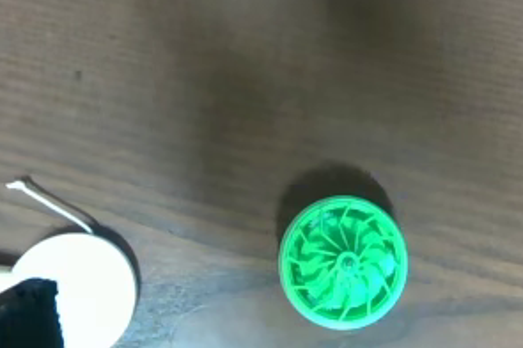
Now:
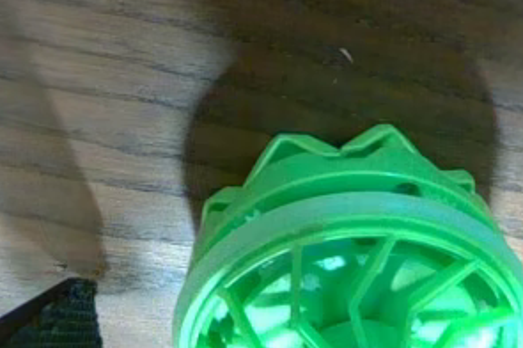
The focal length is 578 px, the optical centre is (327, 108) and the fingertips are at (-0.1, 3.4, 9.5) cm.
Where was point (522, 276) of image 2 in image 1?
[390, 225]
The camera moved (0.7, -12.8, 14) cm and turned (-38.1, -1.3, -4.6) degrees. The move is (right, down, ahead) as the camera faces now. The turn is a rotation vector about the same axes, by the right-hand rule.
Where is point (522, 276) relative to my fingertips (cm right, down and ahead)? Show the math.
In image 1: (390, 225)
Lens distortion: small
Corrected for the turn = (390, 225) rotated by (38.1, 1.3, 4.6) degrees = (417, -176)
Disparity in y = -176 - 276 = -452 px
Pixels from centre = -176 - 108 = -284 px
Depth = (focal length · move down - pixels from centre · move ahead) / disparity = (578 · (-12.8) - (-284) · 14) / (-452) = (-7398.4 - (-3976)) / (-452) = -3422.4 / (-452) = 7.6 cm
Right of the camera = (x - centre x) · depth / focal length = (522 - 327) · 7.6 / 578 = 2.6 cm
Down from the camera = (y - centre y) · depth / focal length = (276 - 108) · 7.6 / 578 = 2.2 cm
Offset = (right, down, depth) - fingertips = (2.6, 2.2, 7.6) - (-0.1, 3.4, 9.5) = (2.7, -1.2, -1.9) cm
Between the fingers? no
